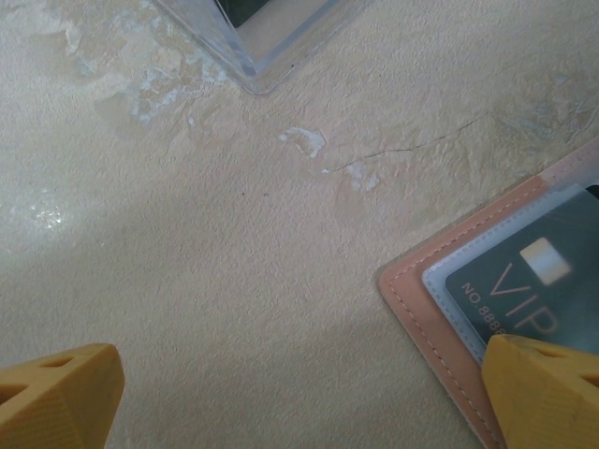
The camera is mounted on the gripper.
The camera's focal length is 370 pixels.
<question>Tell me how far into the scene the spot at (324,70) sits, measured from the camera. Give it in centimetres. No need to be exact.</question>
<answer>13</answer>
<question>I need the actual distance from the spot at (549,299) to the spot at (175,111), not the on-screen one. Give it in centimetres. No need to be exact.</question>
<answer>13</answer>
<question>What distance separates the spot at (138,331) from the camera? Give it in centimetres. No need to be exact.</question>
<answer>11</answer>
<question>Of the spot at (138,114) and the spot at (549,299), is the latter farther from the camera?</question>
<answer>no</answer>
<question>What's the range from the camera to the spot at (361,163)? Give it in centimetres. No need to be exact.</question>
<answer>12</answer>
